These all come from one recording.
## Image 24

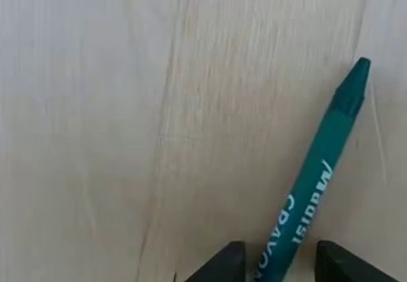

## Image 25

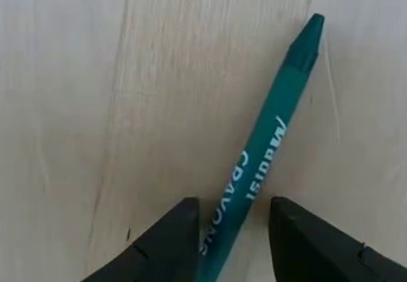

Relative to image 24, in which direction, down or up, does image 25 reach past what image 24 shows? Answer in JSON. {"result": "down"}
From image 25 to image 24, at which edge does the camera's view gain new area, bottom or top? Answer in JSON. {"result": "top"}
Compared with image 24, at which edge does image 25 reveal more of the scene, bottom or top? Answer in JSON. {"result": "bottom"}
